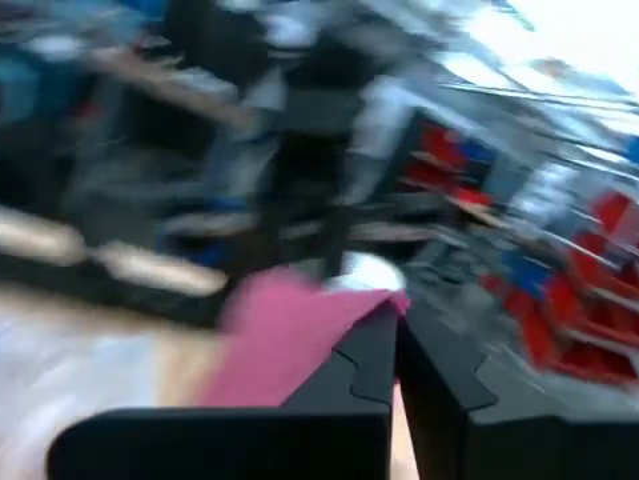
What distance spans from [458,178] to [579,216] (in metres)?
1.47

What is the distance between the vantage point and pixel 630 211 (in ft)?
8.32

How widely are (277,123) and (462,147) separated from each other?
4286mm

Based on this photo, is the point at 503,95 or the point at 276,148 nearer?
the point at 276,148

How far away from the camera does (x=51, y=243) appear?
62.0 centimetres

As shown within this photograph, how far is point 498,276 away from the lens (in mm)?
3383

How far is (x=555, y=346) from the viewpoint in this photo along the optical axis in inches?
106.37

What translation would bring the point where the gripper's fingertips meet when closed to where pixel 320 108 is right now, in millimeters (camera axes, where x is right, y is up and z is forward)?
(-19, 96, 147)

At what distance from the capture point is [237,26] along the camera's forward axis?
2524mm

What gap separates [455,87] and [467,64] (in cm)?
24.1

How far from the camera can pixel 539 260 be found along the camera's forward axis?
10.049 ft

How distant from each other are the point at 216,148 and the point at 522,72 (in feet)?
10.20

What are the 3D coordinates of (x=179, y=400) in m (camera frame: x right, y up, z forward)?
(-0.145, -0.166, 0.458)

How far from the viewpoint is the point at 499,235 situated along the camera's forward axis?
349.7 centimetres

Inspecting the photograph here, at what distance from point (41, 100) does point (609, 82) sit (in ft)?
14.05

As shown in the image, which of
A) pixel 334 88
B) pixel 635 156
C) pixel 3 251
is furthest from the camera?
pixel 635 156

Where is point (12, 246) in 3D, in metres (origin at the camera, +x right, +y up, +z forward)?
(-0.383, -0.008, 0.569)

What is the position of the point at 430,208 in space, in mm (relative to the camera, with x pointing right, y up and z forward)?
(77, 21, 292)

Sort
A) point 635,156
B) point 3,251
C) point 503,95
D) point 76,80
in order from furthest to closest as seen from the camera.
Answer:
point 503,95, point 635,156, point 76,80, point 3,251

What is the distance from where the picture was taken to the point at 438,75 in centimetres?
438.1

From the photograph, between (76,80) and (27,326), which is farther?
(76,80)

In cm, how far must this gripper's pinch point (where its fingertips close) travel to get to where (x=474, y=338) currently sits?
357.8

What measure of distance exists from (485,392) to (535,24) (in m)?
4.75

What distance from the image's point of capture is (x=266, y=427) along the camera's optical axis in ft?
0.11

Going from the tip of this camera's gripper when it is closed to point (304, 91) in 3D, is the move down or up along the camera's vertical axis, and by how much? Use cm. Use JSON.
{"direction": "up", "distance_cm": 10.7}

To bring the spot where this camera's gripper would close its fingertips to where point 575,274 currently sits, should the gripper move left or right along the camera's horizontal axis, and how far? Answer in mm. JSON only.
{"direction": "right", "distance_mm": 1678}

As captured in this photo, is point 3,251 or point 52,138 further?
point 52,138
